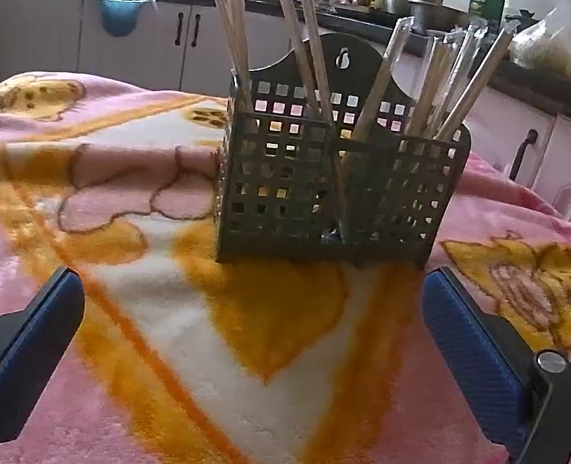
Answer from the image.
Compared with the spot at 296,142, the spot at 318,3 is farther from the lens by 138.4 cm.
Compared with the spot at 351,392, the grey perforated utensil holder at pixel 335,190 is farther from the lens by 7.3 cm.
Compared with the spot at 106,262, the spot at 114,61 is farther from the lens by 109.6 cm.
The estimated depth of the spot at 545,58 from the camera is 60.9 cm.
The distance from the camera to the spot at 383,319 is 27.3 cm.
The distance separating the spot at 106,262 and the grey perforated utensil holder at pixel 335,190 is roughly 16.2 cm.
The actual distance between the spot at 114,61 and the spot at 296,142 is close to 138.3 cm.
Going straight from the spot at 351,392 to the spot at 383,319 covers 7.2 cm.
